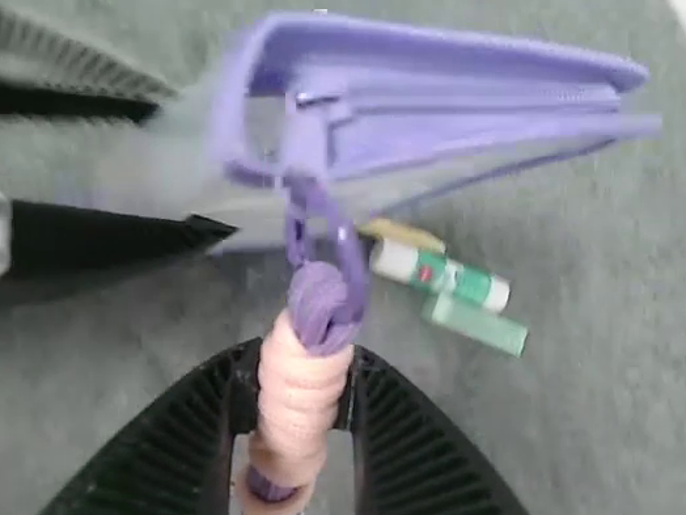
Q: Of the spot at pixel (157,21) and the spot at pixel (186,239), which lies nearer to the camera?
[a] the spot at pixel (186,239) [b] the spot at pixel (157,21)
A: [a]
Q: What's the range from the camera to the spot at pixel (4,442)?
[a] 27.0 cm [b] 6.6 cm [c] 13.3 cm [d] 3.2 cm
A: [a]
Q: Assess if the spot at pixel (555,266) is at a larger distance from the camera than the spot at pixel (165,351).
[a] No [b] Yes
A: [b]
Q: Guess how far the spot at pixel (300,372) is from the lens.
[a] 5.4 cm [b] 11.2 cm
A: [b]
Q: Say the depth of the spot at pixel (639,8).
[a] 4.2 cm [b] 41.7 cm [c] 9.1 cm [d] 19.5 cm
A: [b]
